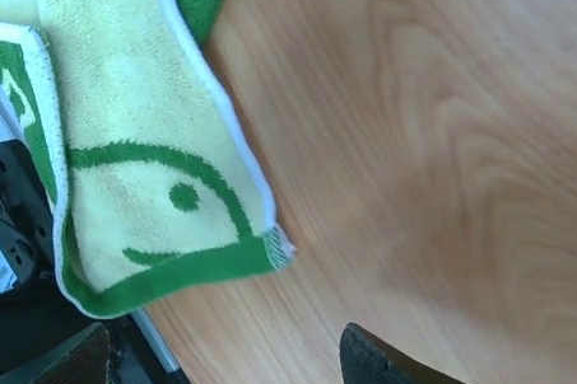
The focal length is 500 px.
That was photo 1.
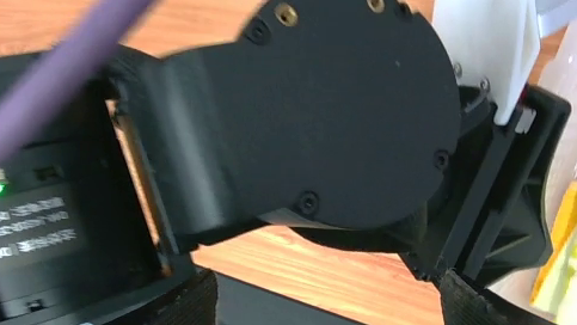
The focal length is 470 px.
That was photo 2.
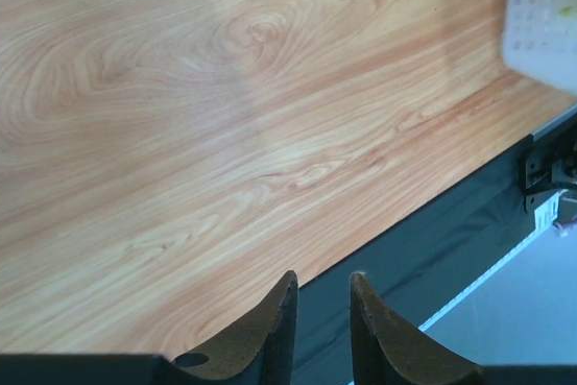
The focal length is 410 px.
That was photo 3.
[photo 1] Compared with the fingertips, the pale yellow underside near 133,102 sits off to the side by three centimetres left.
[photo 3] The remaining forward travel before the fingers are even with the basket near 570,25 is nineteen centimetres.
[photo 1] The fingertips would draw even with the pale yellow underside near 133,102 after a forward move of eight centimetres.
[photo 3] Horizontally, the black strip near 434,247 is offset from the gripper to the right.
